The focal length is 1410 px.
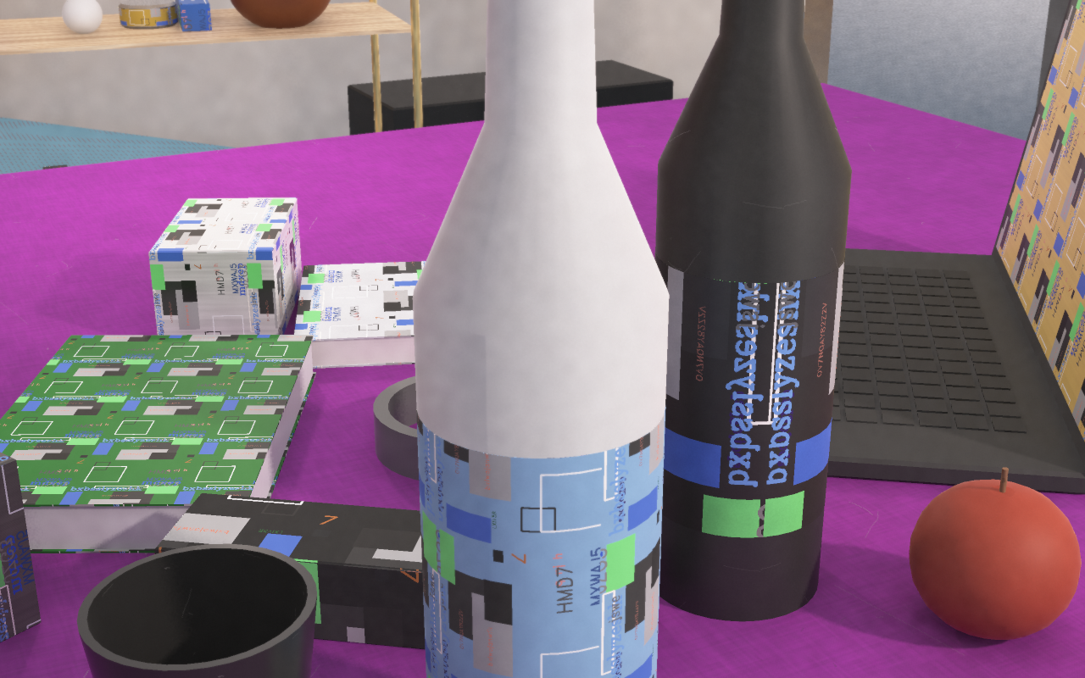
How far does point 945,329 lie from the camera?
0.870 meters

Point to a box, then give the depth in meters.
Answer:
(227, 267), 0.857 meters

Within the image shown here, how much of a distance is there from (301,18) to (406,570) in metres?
1.673

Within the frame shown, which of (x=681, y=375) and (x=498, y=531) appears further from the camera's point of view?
(x=681, y=375)

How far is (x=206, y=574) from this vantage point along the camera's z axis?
18.77 inches

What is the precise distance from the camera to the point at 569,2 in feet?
1.231

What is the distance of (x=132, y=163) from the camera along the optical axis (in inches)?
51.34

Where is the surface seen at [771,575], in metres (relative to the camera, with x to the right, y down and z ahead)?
(0.095, 0.098, 0.584)

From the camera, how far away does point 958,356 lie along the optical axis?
2.720ft

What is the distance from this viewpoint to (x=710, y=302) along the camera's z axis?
54.3 cm

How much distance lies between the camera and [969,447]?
28.26 inches

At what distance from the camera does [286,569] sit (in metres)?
0.467

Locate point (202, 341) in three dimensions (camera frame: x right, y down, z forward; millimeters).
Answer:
(-198, 2, 819)

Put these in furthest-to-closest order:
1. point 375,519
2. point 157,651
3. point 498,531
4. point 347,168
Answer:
1. point 347,168
2. point 375,519
3. point 157,651
4. point 498,531

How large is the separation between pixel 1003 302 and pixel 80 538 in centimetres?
59.1

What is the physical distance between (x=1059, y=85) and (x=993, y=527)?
46.6 cm

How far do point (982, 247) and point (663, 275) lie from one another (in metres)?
0.581

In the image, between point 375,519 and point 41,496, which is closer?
point 375,519
